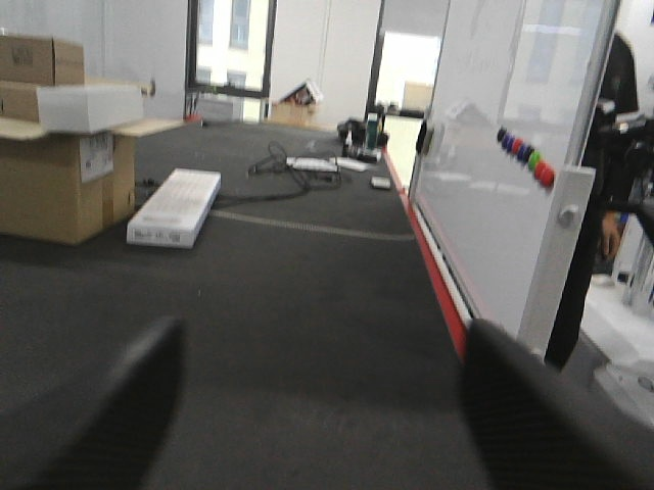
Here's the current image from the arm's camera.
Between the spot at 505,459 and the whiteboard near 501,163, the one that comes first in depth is the spot at 505,459.
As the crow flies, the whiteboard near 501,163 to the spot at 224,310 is 542 millimetres.
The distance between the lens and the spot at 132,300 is 875 millimetres.
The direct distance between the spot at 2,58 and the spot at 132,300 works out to 568 millimetres.
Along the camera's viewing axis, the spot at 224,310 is 876 millimetres out.
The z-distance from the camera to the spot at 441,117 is 1502 millimetres.
